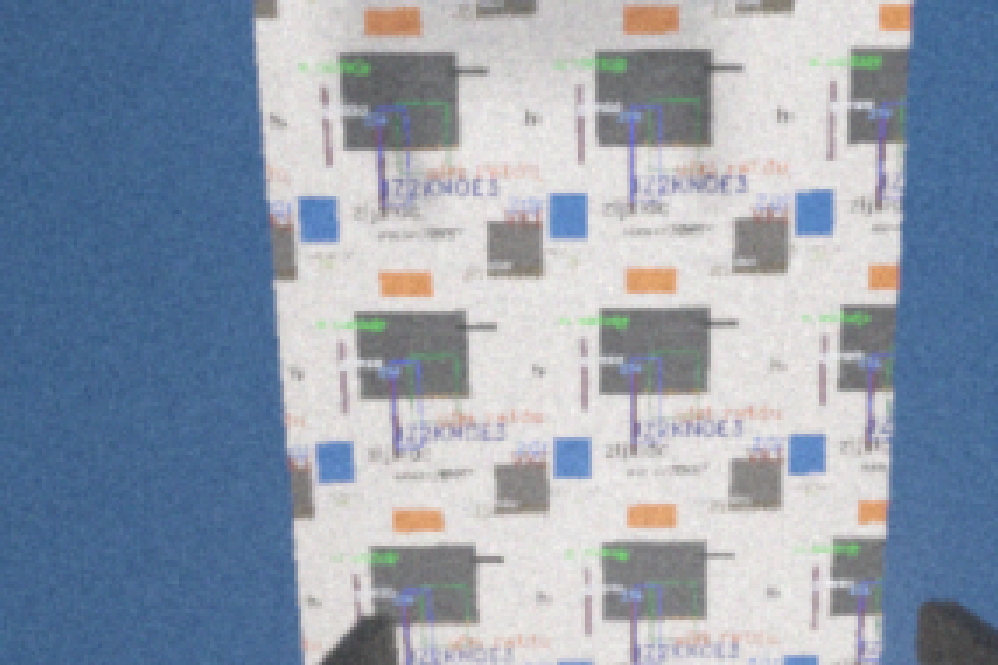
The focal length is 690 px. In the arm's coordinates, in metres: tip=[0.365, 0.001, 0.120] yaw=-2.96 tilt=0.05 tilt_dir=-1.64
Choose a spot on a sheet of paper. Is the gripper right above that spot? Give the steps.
Sheet of paper: at (593, 376)
Where the gripper would land: (611, 448)
Gap right in the picture ≈ -0.006 m
Gap up in the picture ≈ 0.025 m
Picture right, in the arm's axes = (cos(yaw), sin(yaw)) = (cos(-2.96), sin(-2.96)) = (-0.984, -0.181)
Picture up, in the arm's axes = (-sin(yaw), cos(yaw)) = (0.181, -0.984)
Move = gap right · picture right + gap up · picture up = -0.006 · (-0.984, -0.181) + 0.025 · (0.181, -0.984) = (0.010, -0.024) m
Goal = tip + move = (0.365, 0.001) + (0.010, -0.024) = (0.375, -0.023) m
Distance to move = √(0.010² + (-0.024)²) = 0.026 m
Lined up (within 0.02 m)? 0.026 ≥ 0.02, so no
